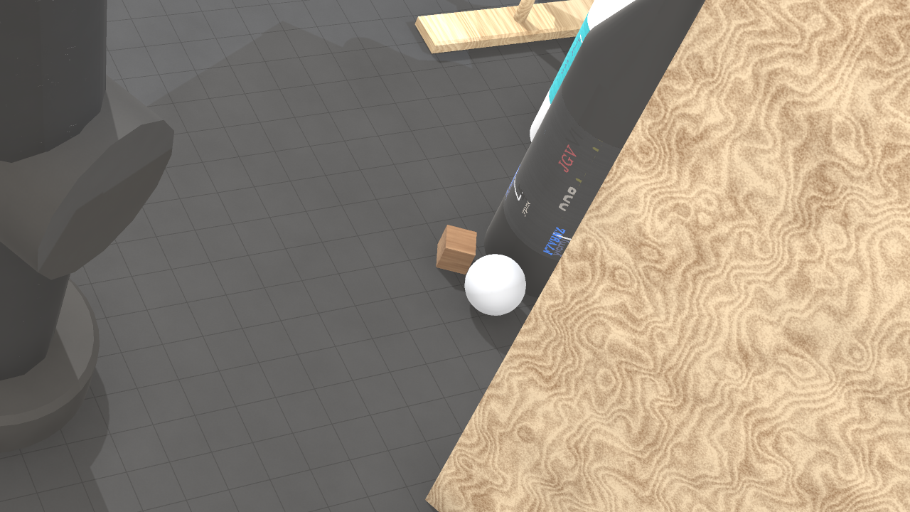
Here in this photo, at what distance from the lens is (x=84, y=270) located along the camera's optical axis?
46.48 inches

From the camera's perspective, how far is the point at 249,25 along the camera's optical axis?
1.364 meters

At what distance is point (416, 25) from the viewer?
1416mm

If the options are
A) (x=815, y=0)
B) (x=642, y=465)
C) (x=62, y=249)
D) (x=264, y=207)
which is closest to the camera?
(x=815, y=0)

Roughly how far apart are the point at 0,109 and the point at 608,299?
0.314 m

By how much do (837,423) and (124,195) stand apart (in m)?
0.372

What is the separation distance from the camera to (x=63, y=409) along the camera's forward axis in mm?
1081

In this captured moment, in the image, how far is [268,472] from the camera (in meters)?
1.129

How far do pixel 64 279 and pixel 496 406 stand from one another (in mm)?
246

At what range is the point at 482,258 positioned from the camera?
1.248m

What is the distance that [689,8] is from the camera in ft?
3.679

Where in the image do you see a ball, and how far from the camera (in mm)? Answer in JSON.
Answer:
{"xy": [495, 284], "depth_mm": 1233}

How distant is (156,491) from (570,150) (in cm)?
32.7

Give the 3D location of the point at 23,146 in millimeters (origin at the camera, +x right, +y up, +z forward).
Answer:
(-203, 52, 912)

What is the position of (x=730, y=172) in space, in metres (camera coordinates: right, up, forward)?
(0.127, 0.039, 0.893)

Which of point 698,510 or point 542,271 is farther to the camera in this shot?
point 542,271

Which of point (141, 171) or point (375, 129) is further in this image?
point (375, 129)

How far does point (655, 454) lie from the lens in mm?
1014
